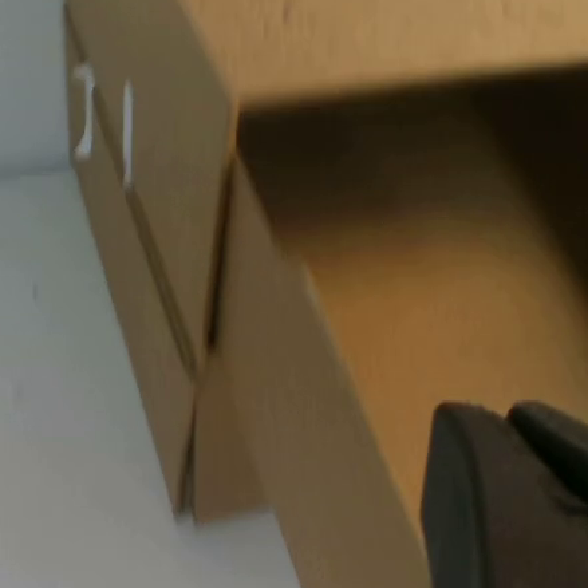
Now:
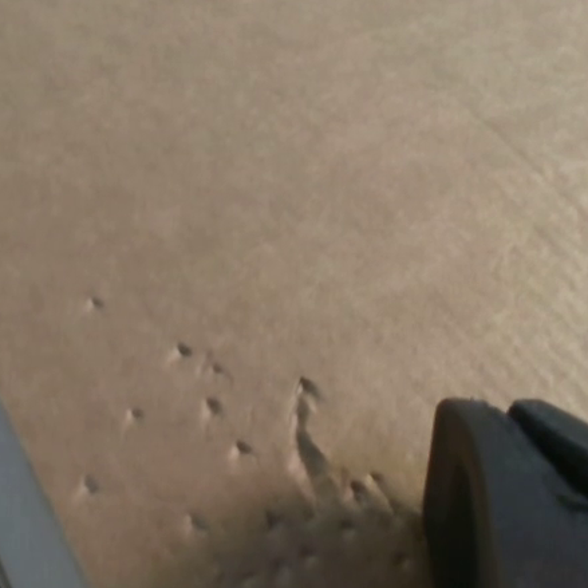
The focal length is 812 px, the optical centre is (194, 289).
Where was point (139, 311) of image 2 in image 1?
out of view
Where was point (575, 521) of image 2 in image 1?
on the gripper
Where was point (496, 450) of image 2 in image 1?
on the gripper
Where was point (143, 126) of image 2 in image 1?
out of view
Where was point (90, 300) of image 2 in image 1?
out of view
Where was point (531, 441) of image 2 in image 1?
on the gripper
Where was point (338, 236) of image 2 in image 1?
out of view
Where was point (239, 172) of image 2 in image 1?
out of view
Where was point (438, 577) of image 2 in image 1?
on the gripper
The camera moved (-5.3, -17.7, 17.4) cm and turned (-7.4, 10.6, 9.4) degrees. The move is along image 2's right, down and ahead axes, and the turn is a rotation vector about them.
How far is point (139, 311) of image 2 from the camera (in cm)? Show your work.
Same point in image 1: out of view, so can't triangulate
Depth by eye ≈ 13.5 cm
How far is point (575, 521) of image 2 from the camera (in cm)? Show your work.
Same point in image 1: it moves with the camera, so can't triangulate
Depth by eye ≈ 8.5 cm
